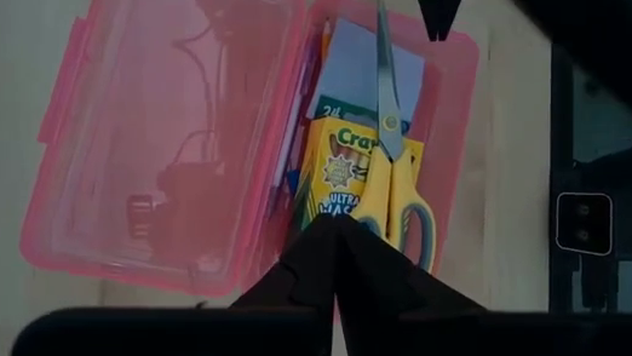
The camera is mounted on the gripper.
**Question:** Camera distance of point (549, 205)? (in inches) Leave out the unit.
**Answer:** 13

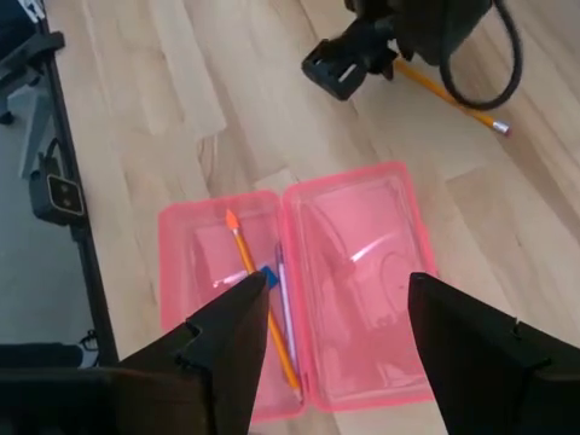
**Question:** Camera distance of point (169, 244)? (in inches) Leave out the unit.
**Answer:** 17

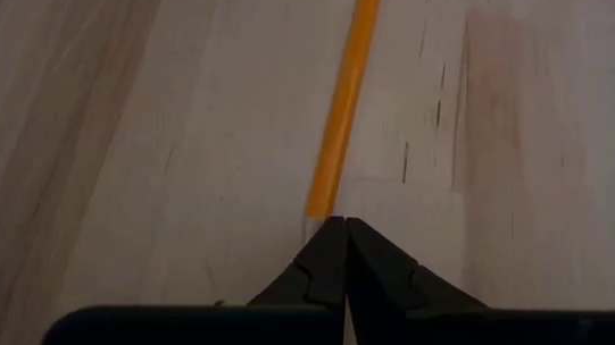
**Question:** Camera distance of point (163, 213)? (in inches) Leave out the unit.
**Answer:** 4

